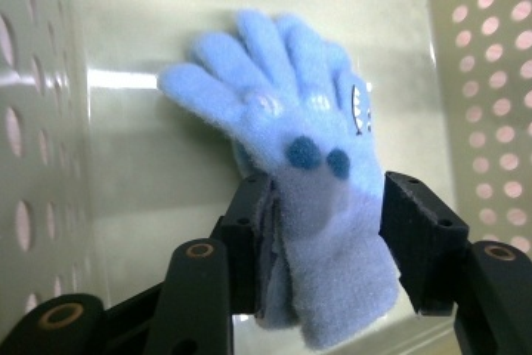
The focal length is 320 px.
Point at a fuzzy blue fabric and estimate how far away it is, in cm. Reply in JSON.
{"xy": [268, 85], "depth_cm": 12.7}
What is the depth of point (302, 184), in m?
0.114
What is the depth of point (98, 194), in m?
0.119
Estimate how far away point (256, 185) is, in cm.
9.0
